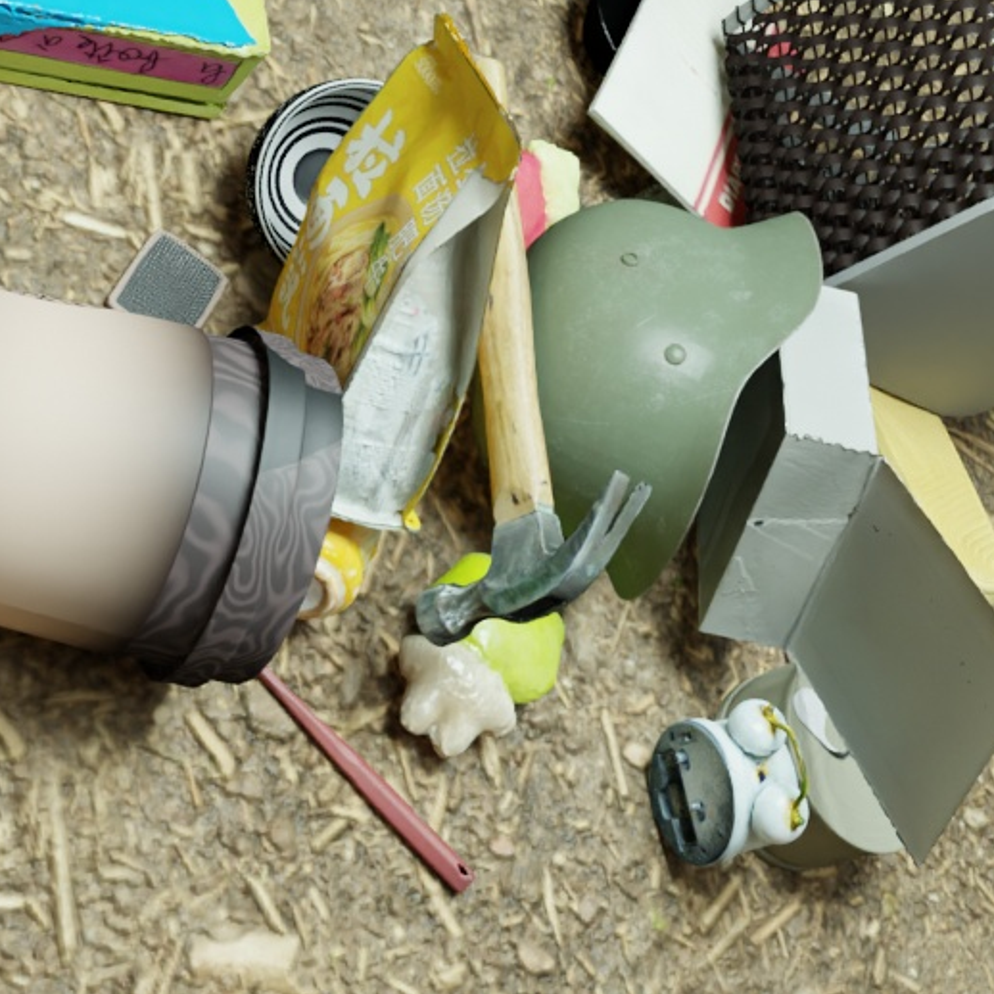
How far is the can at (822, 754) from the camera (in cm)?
108.6
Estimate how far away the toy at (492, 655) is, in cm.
96.8
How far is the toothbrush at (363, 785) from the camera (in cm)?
91.1
